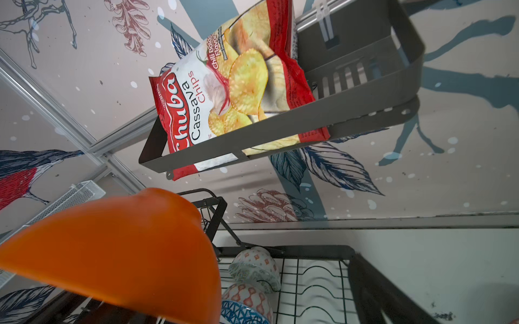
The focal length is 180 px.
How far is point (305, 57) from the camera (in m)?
0.249
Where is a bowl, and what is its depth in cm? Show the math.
Pixel: (253, 268)
Edges: (234, 259), (279, 276)
Span in the image = √((279 - 234)² + (276 - 259)²) = 48 px
Physical span ≈ 9.9 cm
Depth = focal length · physical span / span in the image = 180 · 9.9 / 48 = 37.1 cm
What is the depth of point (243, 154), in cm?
25.0
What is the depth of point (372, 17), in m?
0.209
